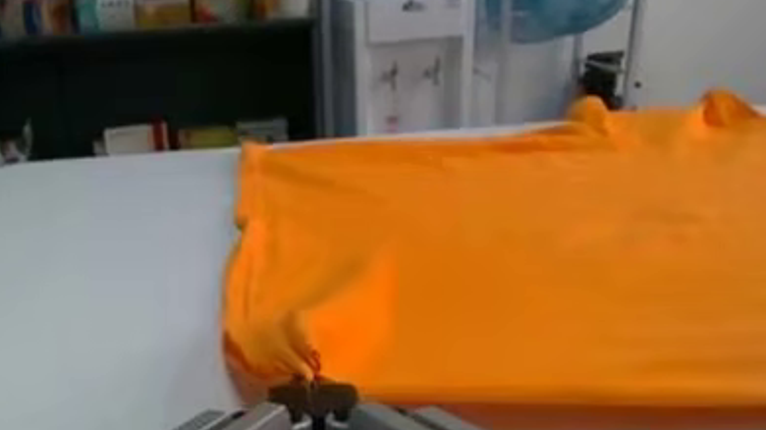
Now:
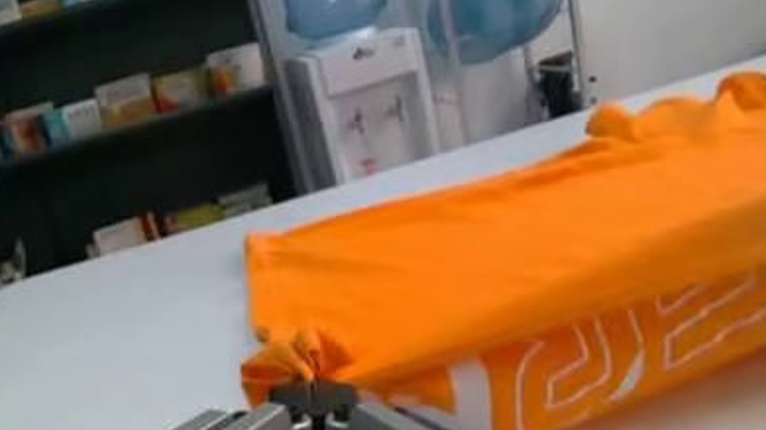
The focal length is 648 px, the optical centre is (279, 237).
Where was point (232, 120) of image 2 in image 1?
[266, 47]
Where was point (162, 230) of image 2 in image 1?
[172, 143]
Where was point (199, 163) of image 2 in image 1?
[223, 83]
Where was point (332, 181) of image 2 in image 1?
[353, 131]
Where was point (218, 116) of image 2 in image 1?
[253, 39]
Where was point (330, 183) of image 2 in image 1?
[351, 133]
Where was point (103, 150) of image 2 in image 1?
[129, 48]
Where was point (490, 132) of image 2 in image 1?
[520, 117]
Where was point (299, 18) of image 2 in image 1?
out of view
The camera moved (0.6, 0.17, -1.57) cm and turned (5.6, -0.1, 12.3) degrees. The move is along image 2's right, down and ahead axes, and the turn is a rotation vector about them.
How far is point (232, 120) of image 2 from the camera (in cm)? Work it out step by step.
Same point in image 1: (266, 47)
Lens distortion: small
Without the rotation = (266, 47) rotated by (-5.6, 0.1, -12.3) degrees = (235, 120)
Disparity in x = 235 − 232 = 3 px, too small to triangulate
Depth ≈ 189.1 cm
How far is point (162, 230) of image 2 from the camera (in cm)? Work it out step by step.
Same point in image 1: (172, 143)
Lens distortion: small
Without the rotation = (172, 143) rotated by (-5.6, 0.1, -12.3) degrees = (163, 231)
Disparity in x = 163 − 162 = 1 px, too small to triangulate
Depth ≈ 193.3 cm
